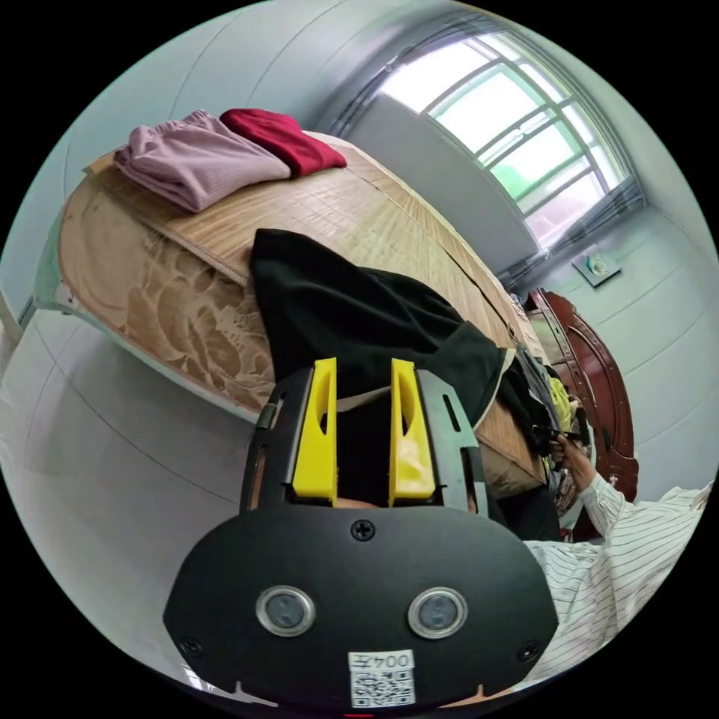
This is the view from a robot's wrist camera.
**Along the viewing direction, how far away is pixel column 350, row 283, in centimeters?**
27.6 centimeters.

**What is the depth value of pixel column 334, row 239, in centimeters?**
38.6 centimeters.

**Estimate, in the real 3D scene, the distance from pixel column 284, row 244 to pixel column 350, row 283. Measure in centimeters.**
10.6 centimeters.

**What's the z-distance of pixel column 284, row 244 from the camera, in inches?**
9.5 inches.

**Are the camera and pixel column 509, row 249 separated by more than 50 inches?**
Yep.

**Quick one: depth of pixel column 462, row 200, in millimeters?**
1721 millimeters.

